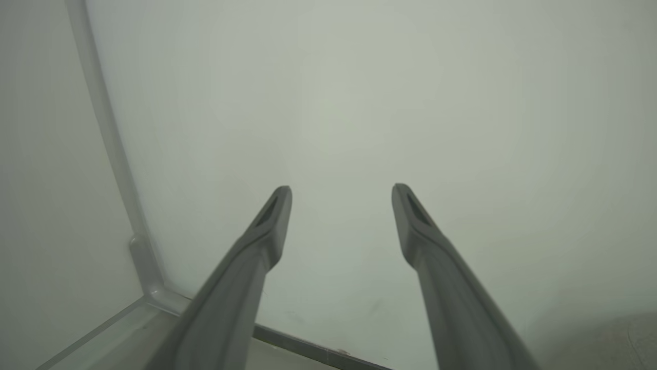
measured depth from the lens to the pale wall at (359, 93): 337 mm
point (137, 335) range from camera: 627 mm
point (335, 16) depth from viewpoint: 318 mm
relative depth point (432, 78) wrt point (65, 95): -181 mm
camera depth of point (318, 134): 380 mm
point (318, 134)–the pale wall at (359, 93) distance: 84 mm
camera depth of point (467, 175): 315 mm
